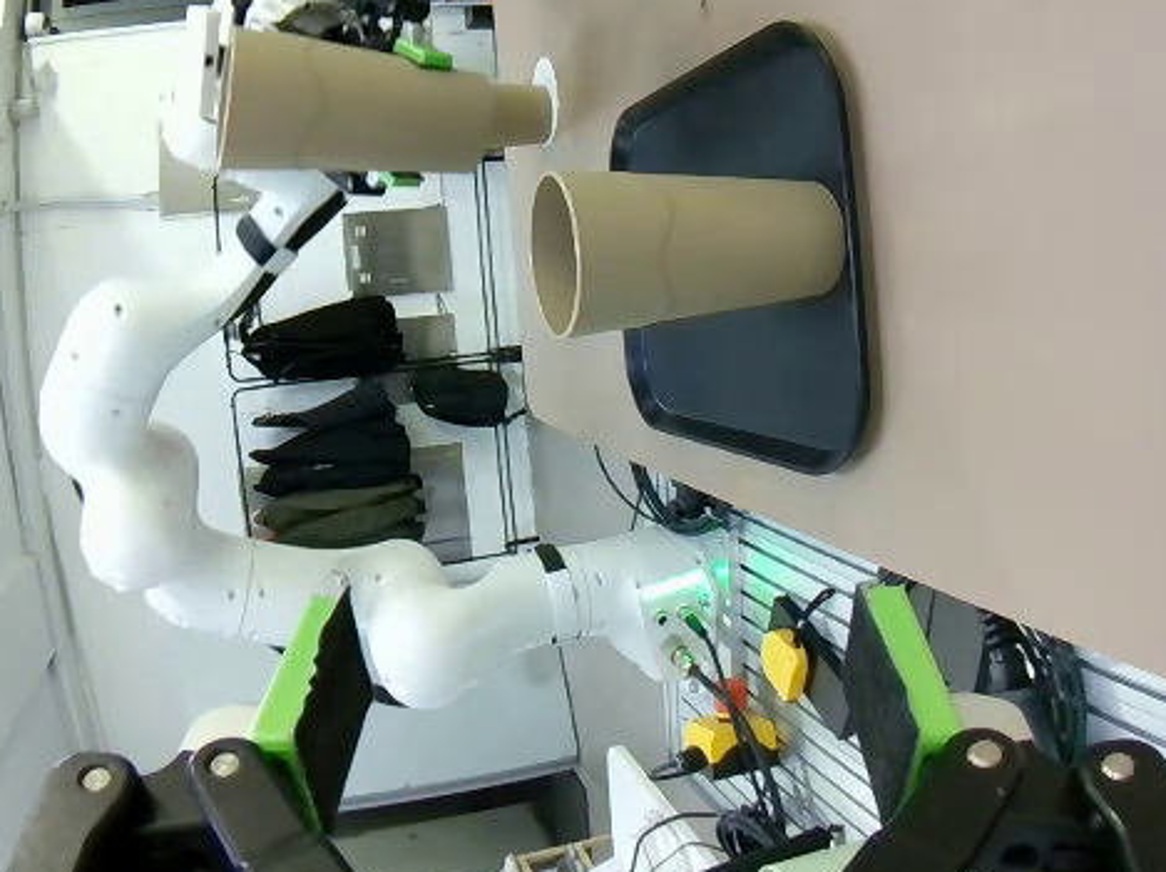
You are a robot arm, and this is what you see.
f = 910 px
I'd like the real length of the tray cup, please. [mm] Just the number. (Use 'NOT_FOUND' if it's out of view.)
173
